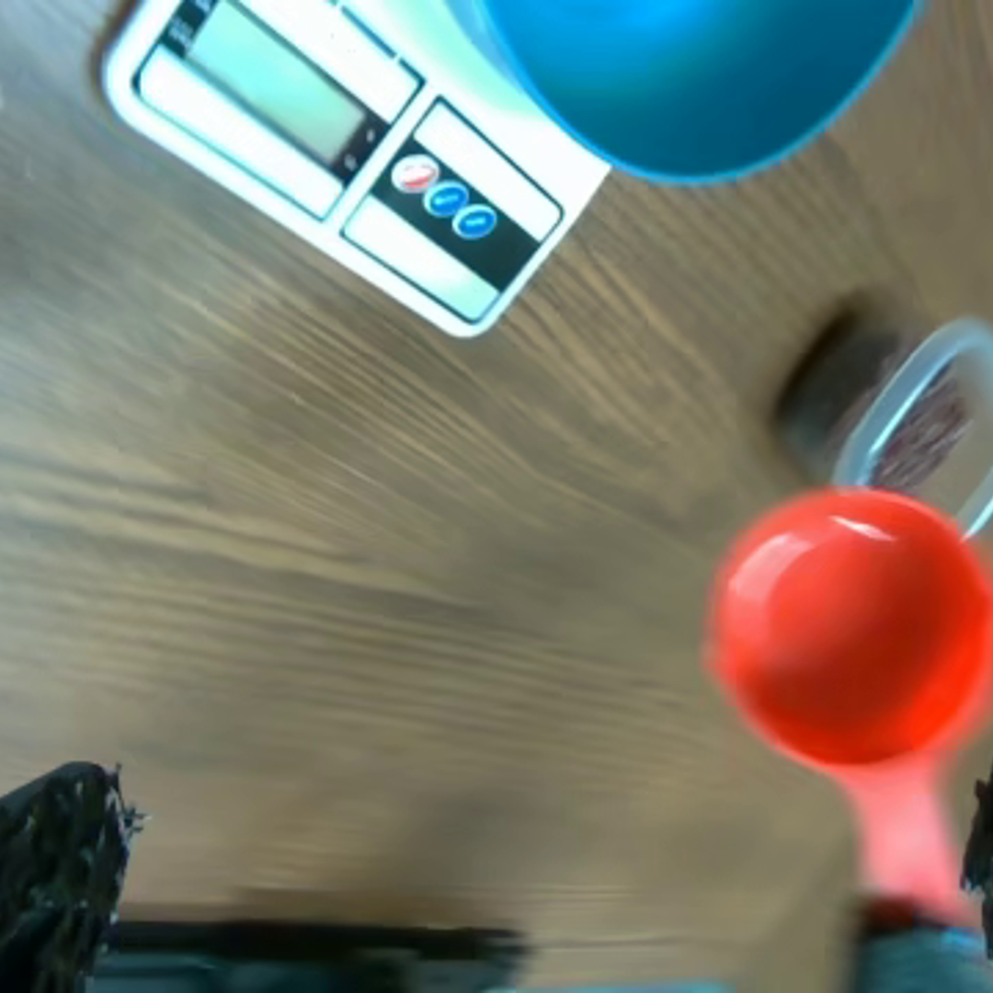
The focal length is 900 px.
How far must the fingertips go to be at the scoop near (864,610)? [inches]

From the fingertips, the distance to the scoop near (864,610) comes to 5.8 in.

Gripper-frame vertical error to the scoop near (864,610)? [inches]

The TCP, moving up or down in the gripper's frame to center on the scoop near (864,610), needs to go 2.0 in down.

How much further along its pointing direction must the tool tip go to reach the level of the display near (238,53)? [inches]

To be level with the display near (238,53), the gripper must still advance 8.1 in.

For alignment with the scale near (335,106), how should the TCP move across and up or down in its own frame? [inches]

The in-plane displacement from the gripper axis to the scale near (335,106) amounts to 2.7 in left and 2.4 in up.

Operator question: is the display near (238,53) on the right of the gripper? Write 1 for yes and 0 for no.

0

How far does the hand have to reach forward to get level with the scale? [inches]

Depth-wise, along the approach, the scale lies in front of the fingers by 8.8 in.

